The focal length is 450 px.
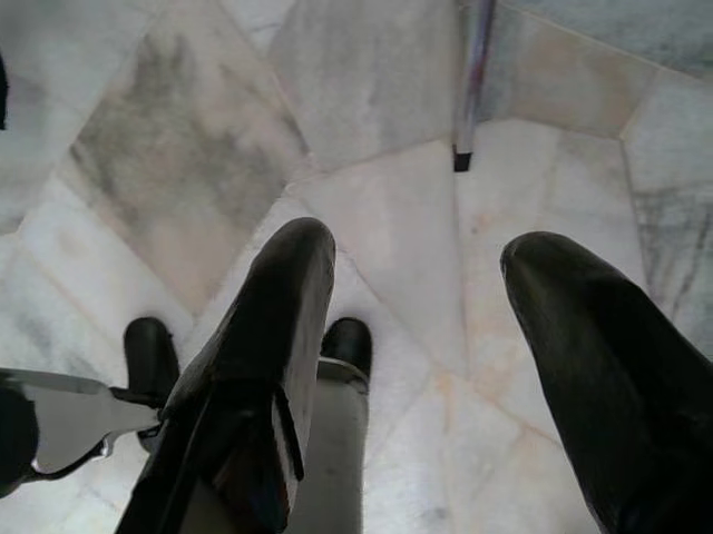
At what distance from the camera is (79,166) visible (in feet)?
2.20

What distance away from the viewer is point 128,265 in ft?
2.18

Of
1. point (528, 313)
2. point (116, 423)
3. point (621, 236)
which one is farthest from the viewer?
point (621, 236)

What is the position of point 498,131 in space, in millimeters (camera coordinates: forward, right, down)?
(637, 198, -182)

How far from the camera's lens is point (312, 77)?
64.9 cm

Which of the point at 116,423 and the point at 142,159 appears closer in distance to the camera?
the point at 116,423

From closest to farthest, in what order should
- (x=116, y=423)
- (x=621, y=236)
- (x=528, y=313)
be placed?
(x=528, y=313) < (x=116, y=423) < (x=621, y=236)

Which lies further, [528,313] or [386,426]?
[386,426]

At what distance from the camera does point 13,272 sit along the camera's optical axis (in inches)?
26.69

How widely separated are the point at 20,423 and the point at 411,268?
1.522 feet

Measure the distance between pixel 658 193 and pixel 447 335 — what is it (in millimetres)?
359

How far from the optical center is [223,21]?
25.81 inches

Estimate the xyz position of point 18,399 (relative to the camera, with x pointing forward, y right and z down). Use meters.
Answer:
(0.351, -0.268, 0.110)

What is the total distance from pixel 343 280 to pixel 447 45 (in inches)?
14.46

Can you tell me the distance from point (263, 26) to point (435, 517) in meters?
0.76

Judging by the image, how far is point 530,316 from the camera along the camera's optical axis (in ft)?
0.29

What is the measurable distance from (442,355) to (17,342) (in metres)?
0.64

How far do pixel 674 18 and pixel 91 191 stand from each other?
87.7 centimetres

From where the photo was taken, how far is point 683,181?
63.0 centimetres

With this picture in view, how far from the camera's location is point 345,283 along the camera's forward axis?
0.65 metres

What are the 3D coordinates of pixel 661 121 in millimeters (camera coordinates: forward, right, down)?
(633, 426, -196)

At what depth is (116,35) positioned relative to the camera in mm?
665

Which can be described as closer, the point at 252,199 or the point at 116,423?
the point at 116,423
